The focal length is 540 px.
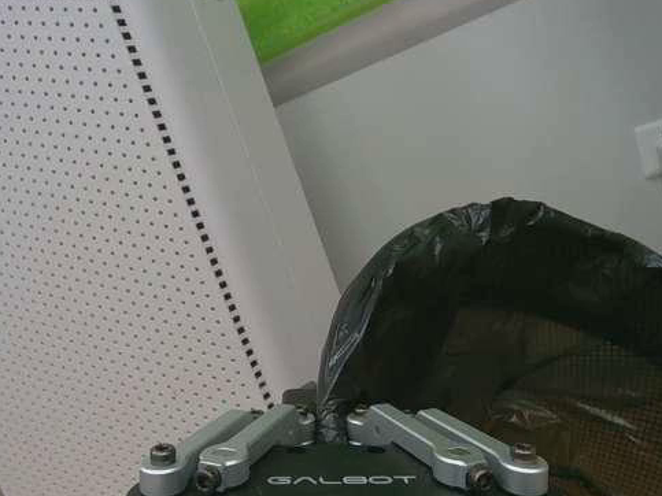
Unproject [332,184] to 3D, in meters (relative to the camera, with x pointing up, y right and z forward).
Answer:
(0.125, 0.000, 1.073)

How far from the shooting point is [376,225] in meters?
1.07

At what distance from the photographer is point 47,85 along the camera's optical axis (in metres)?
0.59

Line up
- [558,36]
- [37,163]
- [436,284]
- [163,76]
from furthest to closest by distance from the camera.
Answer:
[558,36] → [37,163] → [163,76] → [436,284]

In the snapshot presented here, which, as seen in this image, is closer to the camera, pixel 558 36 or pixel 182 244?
pixel 182 244

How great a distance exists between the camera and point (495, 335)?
276mm

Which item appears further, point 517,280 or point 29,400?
point 29,400

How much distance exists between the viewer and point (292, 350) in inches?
25.11

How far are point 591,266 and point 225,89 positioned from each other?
0.52 meters

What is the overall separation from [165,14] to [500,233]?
484 millimetres

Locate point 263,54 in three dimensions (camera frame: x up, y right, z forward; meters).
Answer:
(0.371, -0.131, 1.043)

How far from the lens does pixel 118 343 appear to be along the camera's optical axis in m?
0.65

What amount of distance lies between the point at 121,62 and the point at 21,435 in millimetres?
557

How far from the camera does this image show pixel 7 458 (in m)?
0.77

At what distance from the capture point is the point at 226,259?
58.9 centimetres

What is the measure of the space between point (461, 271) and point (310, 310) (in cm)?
48.9

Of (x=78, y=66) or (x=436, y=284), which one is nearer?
(x=436, y=284)

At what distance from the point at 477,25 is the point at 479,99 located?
0.390 ft

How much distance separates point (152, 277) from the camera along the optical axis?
60.7cm

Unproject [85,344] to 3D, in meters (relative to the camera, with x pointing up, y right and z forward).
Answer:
(-0.123, -0.313, 0.662)

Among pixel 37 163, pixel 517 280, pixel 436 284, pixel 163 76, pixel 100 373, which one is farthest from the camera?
pixel 100 373

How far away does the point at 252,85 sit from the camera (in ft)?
2.49
